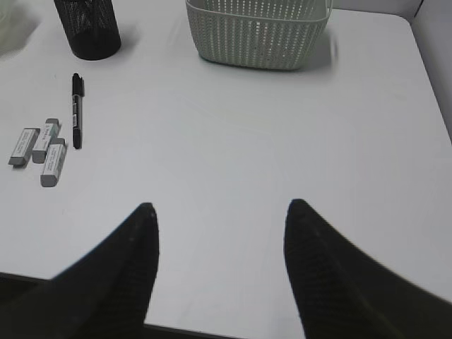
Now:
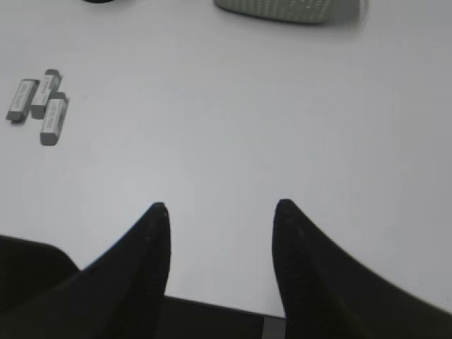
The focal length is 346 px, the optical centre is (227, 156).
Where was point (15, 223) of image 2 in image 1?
[15, 262]
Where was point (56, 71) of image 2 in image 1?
[56, 120]
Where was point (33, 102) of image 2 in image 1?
[34, 148]
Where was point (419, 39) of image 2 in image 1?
[386, 80]
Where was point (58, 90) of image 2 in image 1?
[58, 136]
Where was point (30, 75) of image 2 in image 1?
[31, 124]
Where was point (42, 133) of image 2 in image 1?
[42, 176]
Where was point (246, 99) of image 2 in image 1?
[233, 137]
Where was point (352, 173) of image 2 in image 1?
[335, 199]
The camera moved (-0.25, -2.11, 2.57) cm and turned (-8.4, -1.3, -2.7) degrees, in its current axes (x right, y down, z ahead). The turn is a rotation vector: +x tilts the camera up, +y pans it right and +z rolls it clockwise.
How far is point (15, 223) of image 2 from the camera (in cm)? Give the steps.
Match in image 1: (15, 262)
Lens distortion: small
With the camera's turn undone = (15, 262) rotated by (8.4, 1.3, 2.7) degrees = (29, 198)
Disparity in y = 198 - 223 = -25 px
Pixels from centre = 198 - 156 = 42 px
Depth = (focal length × move down - pixels from centre × move ahead) / disparity = (346 × (-2.11) - 42 × 2.57) / (-25) = (-730.06 - 107.94) / (-25) = -838 / (-25) = 33.5 cm
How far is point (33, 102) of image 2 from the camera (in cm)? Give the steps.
Match in image 1: (34, 148)
Lens distortion: small
With the camera's turn undone = (34, 148) rotated by (8.4, 1.3, 2.7) degrees = (43, 88)
Disparity in y = 88 - 102 = -14 px
Pixels from centre = 88 - 156 = -68 px
Depth = (focal length × move down - pixels from centre × move ahead) / disparity = (346 × (-2.11) - (-68) × 2.57) / (-14) = (-730.06 - (-174.76)) / (-14) = -555.3 / (-14) = 39.7 cm
